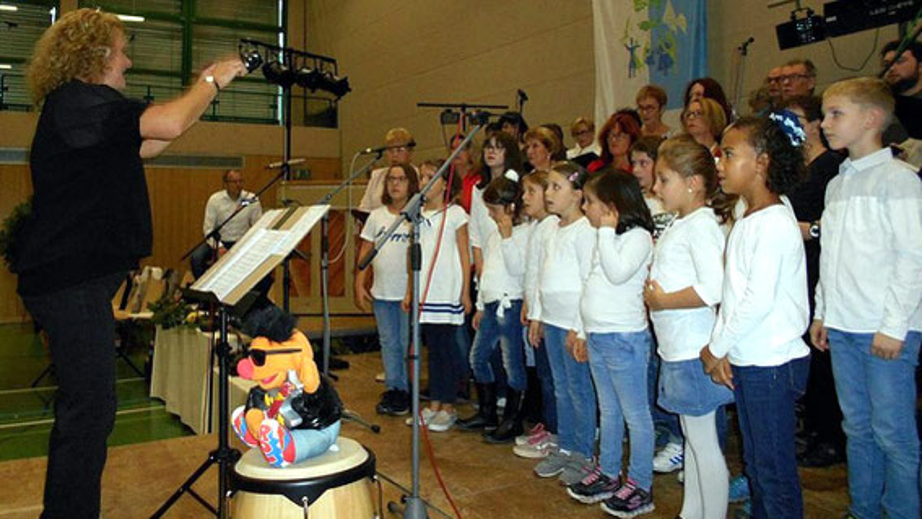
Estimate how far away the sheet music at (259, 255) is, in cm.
203.9
